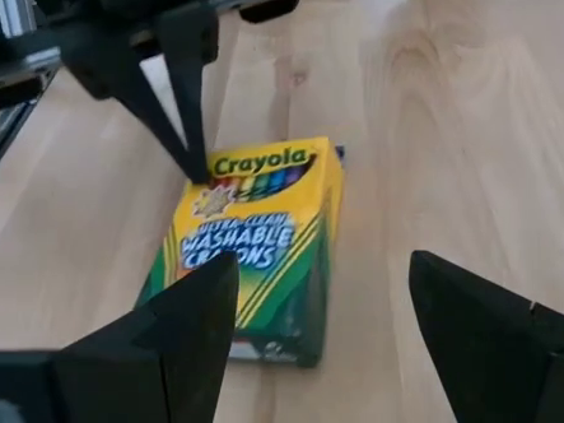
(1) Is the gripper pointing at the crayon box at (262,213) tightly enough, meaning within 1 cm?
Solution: nope
